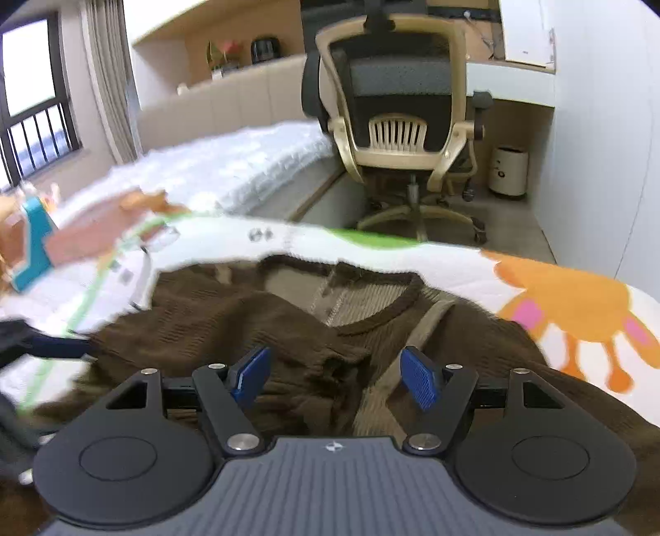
Comparing how far pixel [183, 42] and the quilted mattress at pixel [231, 165] are from the camera, the farther is pixel [183, 42].
Of the dark brown ribbed sweater at pixel [231, 322] and pixel [439, 199], the camera is closer to the dark brown ribbed sweater at pixel [231, 322].
The dark brown ribbed sweater at pixel [231, 322] and the quilted mattress at pixel [231, 165] sit about 76.2 centimeters from each other.
Judging by eye, pixel [311, 274] is 28.0 centimeters from the camera.
A straight line from pixel [311, 274] to pixel [350, 491] would be 23.8 centimeters long.
